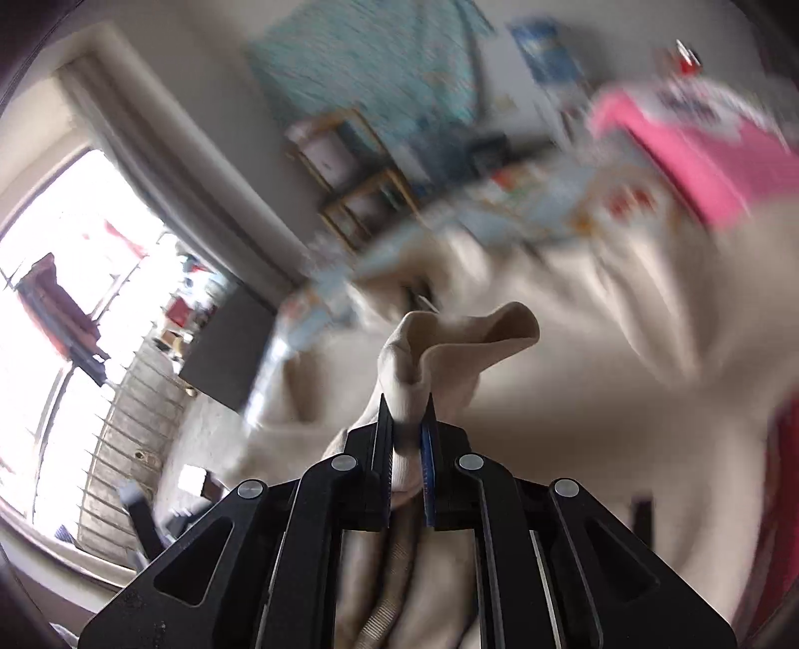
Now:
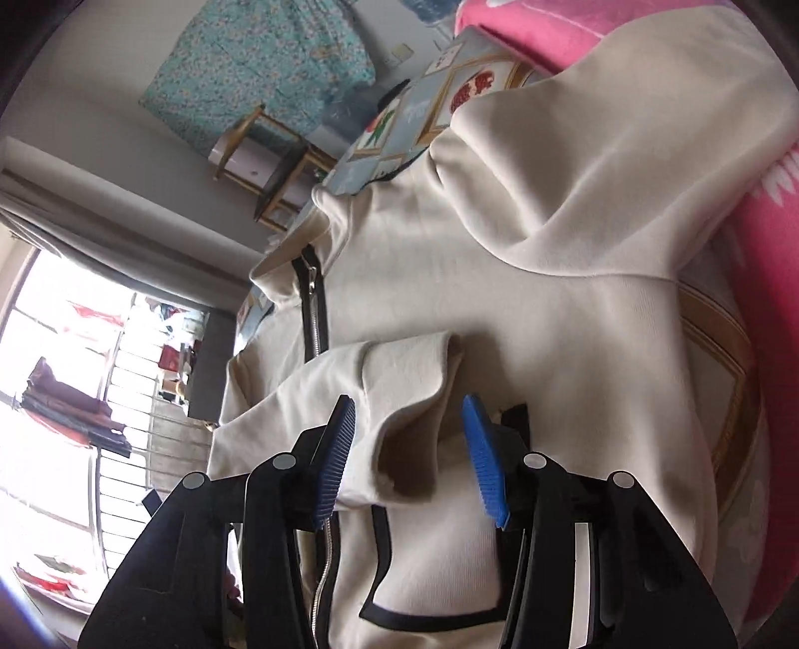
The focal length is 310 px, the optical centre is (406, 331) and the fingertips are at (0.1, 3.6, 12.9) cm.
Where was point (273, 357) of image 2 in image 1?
[349, 379]
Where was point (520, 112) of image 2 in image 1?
[692, 259]
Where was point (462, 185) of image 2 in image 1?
[628, 299]
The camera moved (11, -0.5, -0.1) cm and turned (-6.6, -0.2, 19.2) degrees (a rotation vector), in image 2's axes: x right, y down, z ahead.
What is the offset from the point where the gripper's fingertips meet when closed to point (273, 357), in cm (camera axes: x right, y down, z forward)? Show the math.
Same point in image 1: (349, 379)
Lens distortion: too large to triangulate
Estimated depth: about 34.3 cm
Right of the camera: about -15.8 cm
Down from the camera: about 3.1 cm
From the fingertips = (right, down, depth) - fingertips = (-15.8, 3.1, 34.3) - (0.1, 3.6, 12.9) = (-15.9, -0.5, 21.4) cm
Would the fingertips close on that exact spot? no
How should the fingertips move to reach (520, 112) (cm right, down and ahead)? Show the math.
Same point in image 1: (692, 259)
Lens distortion: too large to triangulate
Estimated depth: about 14.2 cm
Right of the camera: about 6.8 cm
Down from the camera: about -13.2 cm
From the fingertips = (right, down, depth) - fingertips = (6.8, -13.2, 14.2) - (0.1, 3.6, 12.9) = (6.7, -16.8, 1.3) cm
Would the fingertips close on that exact spot? no
